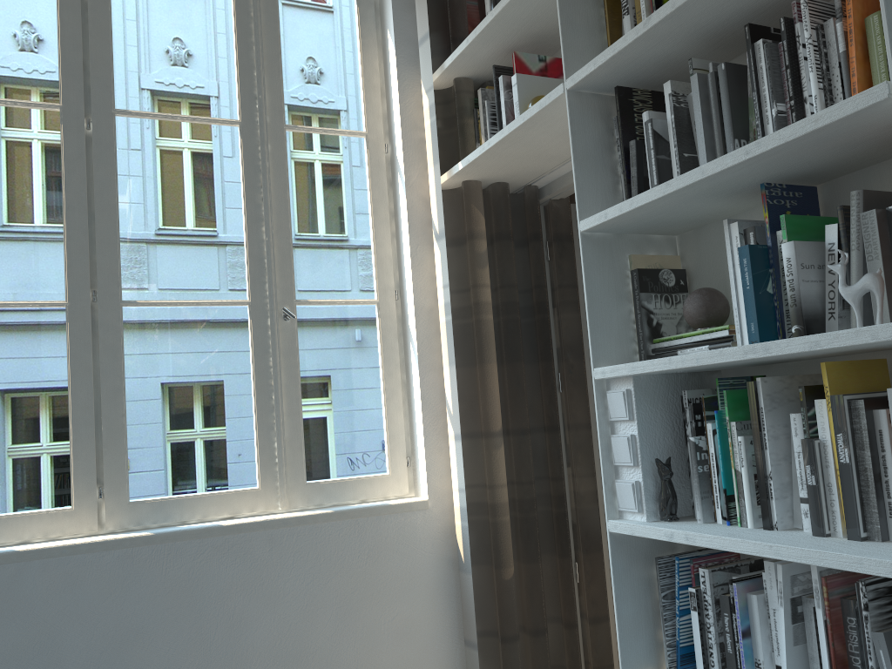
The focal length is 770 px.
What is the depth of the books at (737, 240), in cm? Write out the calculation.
Endpoints: (737, 220), (748, 344)
True size ≈ 26.8 cm
Apparent size = √((748 - 737)² + (344 - 220)²) = 124 px
Distance = focal length × true size / apparent size = 770 × 26.8 / 124 = 166.4 cm
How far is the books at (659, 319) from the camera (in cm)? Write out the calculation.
Endpoints: (657, 267), (664, 354)
True size ≈ 22.3 cm
Apparent size = √((664 - 657)² + (354 - 267)²) = 87 px
Distance = focal length × true size / apparent size = 770 × 22.3 / 87 = 197.4 cm
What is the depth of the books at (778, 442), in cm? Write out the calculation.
Endpoints: (791, 375), (799, 529)
True size ≈ 31.8 cm
Apparent size = √((799 - 791)² + (529 - 375)²) = 154 px
Distance = focal length × true size / apparent size = 770 × 31.8 / 154 = 159.0 cm
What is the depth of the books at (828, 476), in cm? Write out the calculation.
Endpoints: (821, 398), (839, 538)
True size ≈ 26.7 cm
Apparent size = √((839 - 821)² + (538 - 398)²) = 141 px
Distance = focal length × true size / apparent size = 770 × 26.7 / 141 = 145.8 cm
